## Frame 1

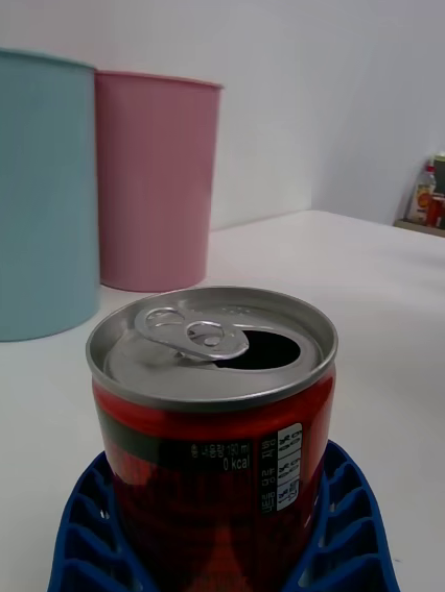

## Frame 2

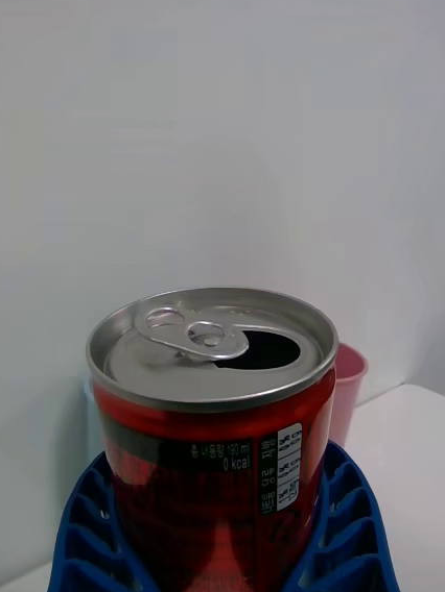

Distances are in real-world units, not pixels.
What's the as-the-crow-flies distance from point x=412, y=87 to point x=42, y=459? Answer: approximately 71.5 cm
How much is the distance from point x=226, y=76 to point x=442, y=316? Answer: approximately 84.8 cm
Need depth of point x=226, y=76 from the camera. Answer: approximately 41.4 cm
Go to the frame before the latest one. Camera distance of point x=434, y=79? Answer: approximately 136.1 cm
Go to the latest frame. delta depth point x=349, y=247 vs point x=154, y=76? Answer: approximately 27.9 cm
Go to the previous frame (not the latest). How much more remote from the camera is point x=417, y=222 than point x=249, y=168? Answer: approximately 77.1 cm
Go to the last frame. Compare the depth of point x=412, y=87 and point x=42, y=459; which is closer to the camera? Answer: point x=42, y=459
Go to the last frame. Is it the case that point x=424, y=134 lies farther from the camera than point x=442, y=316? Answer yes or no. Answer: no
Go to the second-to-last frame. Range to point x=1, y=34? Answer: approximately 40.6 cm
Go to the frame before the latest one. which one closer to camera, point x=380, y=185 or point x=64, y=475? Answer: point x=64, y=475
